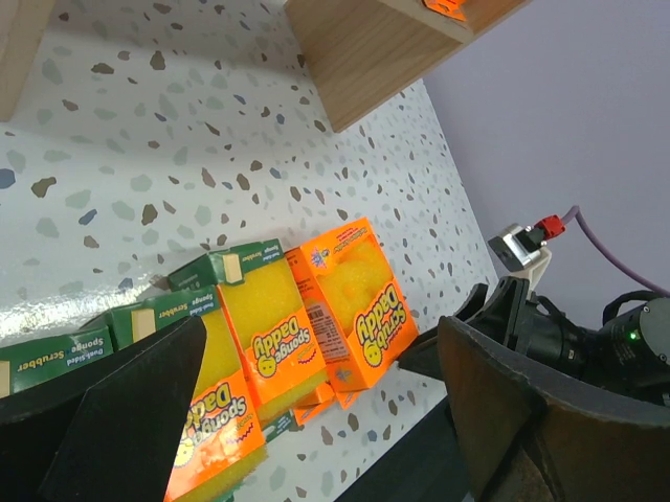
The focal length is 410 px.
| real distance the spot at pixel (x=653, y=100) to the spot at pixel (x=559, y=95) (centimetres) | 14.4 |
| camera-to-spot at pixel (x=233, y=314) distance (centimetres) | 28.7 |
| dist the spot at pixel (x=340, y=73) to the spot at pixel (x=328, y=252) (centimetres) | 30.7 |
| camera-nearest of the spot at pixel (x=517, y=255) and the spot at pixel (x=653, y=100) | spot at pixel (x=517, y=255) |
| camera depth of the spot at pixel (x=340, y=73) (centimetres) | 54.2 |
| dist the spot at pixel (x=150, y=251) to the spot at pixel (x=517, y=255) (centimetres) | 31.7 |
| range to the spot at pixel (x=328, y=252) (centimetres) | 35.0 |
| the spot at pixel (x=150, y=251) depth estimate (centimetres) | 32.7 |
